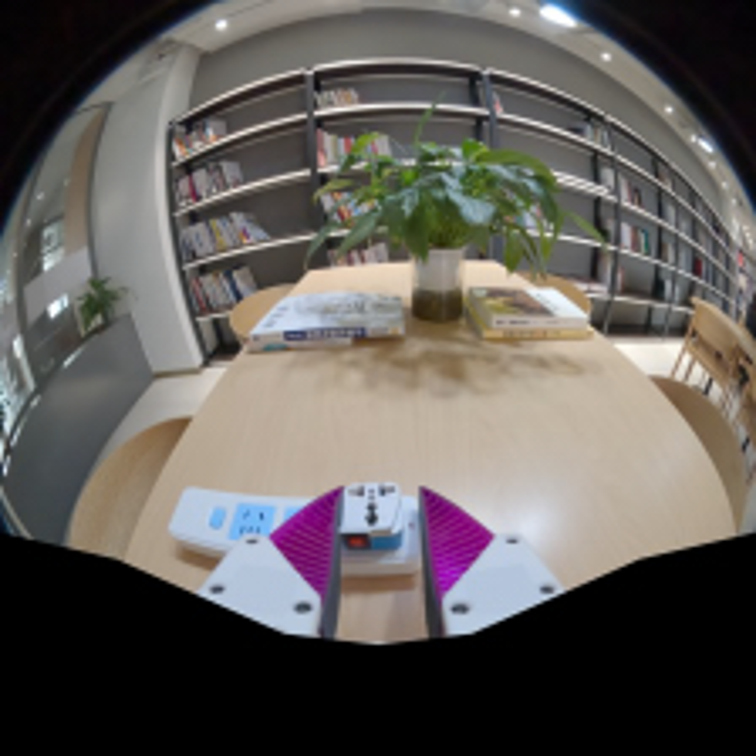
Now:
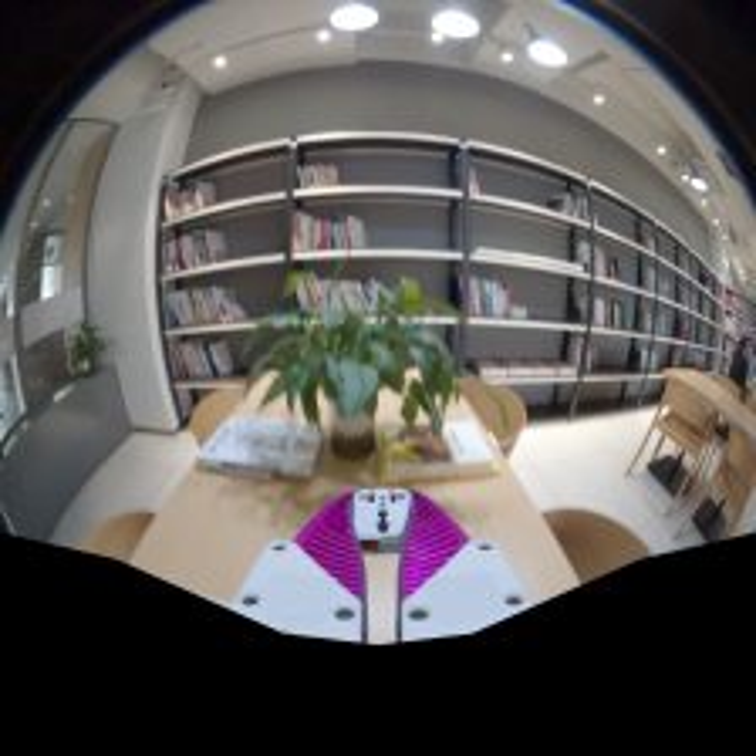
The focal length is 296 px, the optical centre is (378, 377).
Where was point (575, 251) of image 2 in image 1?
[599, 176]
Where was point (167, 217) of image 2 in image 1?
[176, 157]
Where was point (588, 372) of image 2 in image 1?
[618, 293]
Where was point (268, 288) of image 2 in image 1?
[292, 207]
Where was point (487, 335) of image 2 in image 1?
hidden
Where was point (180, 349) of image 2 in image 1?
[200, 282]
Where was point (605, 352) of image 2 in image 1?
[633, 276]
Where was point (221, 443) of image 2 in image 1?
[279, 317]
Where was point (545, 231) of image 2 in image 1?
[569, 155]
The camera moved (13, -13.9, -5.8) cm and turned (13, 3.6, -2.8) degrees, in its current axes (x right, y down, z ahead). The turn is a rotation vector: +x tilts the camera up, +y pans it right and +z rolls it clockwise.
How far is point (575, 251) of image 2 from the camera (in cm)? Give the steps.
Match in image 1: (599, 176)
Lens distortion: too large to triangulate
Depth ~ 184.2 cm
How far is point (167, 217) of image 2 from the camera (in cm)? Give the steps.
Match in image 1: (176, 157)
Lens distortion: too large to triangulate
Depth ~ 148.8 cm
